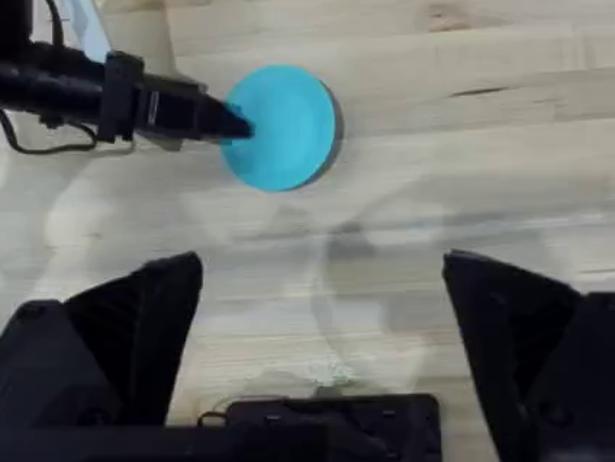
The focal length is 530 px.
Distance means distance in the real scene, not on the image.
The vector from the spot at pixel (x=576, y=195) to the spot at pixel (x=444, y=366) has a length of 7.8 inches.
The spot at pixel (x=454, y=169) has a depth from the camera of 19.1 inches.
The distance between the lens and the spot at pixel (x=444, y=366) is 19.4 inches.
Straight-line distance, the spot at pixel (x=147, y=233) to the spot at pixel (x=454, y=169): 11.7 inches.
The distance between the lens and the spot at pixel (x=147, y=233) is 20.4 inches.
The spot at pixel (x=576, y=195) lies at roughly 18.7 inches from the camera.
